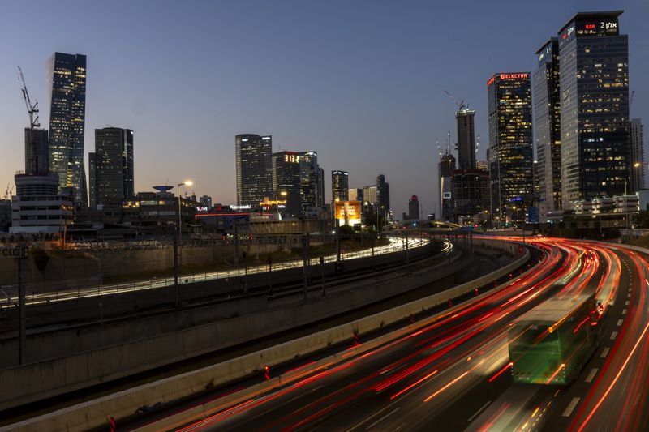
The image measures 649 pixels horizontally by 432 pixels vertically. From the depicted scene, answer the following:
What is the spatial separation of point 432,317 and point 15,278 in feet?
138

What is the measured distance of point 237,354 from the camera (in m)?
28.5

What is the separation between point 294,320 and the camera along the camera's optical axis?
34.3 meters

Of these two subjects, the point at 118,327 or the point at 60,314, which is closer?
the point at 118,327

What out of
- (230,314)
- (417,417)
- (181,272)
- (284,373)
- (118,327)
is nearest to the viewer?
(417,417)

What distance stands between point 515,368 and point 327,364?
8.52 metres

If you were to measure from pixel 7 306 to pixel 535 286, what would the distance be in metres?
47.0

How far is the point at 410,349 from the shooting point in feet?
87.4

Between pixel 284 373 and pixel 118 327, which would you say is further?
pixel 118 327

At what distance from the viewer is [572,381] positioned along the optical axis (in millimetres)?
19250

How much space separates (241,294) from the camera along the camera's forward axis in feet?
170

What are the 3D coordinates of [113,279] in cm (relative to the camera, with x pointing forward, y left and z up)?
(5925, 2407, -721)

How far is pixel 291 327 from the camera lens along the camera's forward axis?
3406cm

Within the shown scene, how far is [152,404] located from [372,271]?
2264 inches

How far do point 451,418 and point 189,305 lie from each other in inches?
1289

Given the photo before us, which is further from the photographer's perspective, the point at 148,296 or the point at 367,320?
the point at 148,296

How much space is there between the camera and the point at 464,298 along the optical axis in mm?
46125

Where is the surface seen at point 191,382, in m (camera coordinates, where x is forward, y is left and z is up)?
(19.73, 5.06, -6.31)

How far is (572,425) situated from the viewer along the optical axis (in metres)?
15.1

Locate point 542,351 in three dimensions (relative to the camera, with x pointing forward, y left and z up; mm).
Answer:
(18594, -7787, -4843)

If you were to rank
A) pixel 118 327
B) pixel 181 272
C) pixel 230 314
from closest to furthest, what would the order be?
pixel 118 327 < pixel 230 314 < pixel 181 272

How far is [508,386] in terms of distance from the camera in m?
19.4

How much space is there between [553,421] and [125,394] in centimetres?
1368
